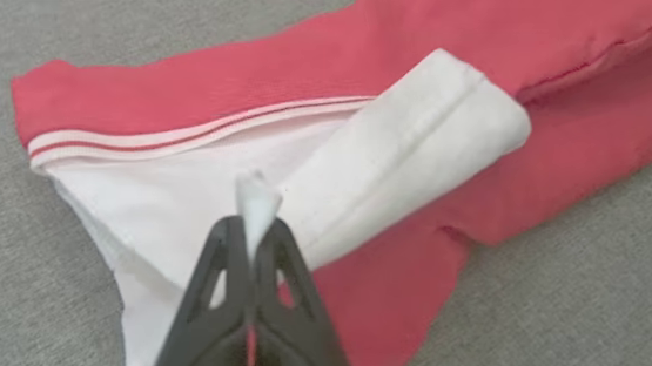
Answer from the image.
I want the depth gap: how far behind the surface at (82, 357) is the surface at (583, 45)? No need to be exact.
Around 0.06 m deeper.
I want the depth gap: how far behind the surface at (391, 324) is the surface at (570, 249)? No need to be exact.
Around 0.05 m deeper.
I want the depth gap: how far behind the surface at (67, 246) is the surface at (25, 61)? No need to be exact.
Around 0.05 m deeper.
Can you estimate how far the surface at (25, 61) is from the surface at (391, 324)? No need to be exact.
Approximately 0.20 m.
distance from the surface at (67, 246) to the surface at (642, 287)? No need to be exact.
0.22 m or so.
